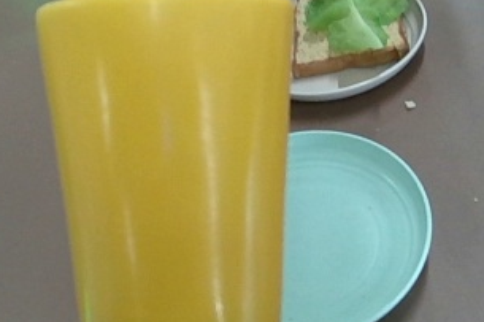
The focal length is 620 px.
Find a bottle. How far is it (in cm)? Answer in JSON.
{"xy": [164, 43], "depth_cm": 8.6}
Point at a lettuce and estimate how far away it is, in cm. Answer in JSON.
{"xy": [348, 11], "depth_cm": 59.6}
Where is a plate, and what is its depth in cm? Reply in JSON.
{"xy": [357, 207], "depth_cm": 48.9}
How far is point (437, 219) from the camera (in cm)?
47.0
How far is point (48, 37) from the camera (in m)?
0.092
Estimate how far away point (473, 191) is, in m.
0.481
